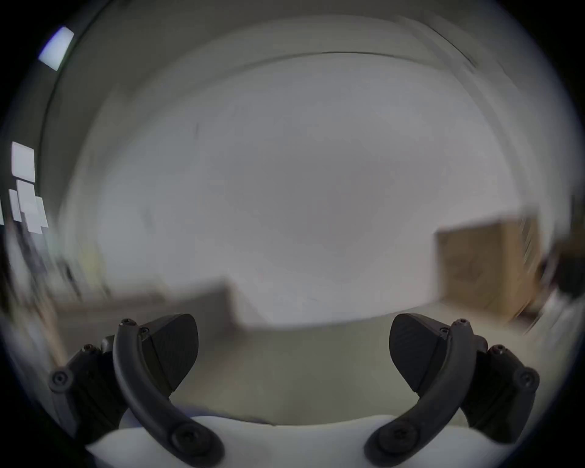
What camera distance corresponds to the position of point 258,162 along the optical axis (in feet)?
3.128

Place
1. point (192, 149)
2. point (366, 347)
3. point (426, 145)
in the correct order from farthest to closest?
point (192, 149), point (426, 145), point (366, 347)

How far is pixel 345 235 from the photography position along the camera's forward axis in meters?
0.927

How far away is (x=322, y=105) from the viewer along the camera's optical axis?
34.60 inches

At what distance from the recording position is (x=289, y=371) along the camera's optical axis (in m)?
0.607

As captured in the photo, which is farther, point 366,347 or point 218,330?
point 218,330

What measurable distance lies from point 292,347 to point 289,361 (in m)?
0.142

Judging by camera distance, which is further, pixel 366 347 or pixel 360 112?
pixel 360 112

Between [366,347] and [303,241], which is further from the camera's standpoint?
[303,241]

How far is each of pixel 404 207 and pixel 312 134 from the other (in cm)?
69.3

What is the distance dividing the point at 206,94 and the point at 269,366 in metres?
1.910

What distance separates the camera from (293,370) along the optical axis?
0.608m

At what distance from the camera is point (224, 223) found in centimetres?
100.4

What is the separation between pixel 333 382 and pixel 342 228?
0.741 meters

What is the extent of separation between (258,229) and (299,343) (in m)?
0.699

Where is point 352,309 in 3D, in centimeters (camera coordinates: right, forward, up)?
(37.2, 97.4, -46.6)

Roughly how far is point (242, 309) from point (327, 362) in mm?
644

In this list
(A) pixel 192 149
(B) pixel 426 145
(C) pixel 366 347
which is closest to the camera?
(C) pixel 366 347

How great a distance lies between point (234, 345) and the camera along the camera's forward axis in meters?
0.843

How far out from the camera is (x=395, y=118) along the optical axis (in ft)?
2.666

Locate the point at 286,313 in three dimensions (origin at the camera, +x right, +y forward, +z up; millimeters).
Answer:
(-41, 1005, -492)

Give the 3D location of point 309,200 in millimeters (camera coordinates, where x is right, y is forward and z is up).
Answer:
(90, 929, 188)

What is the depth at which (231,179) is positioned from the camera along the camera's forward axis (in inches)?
38.59
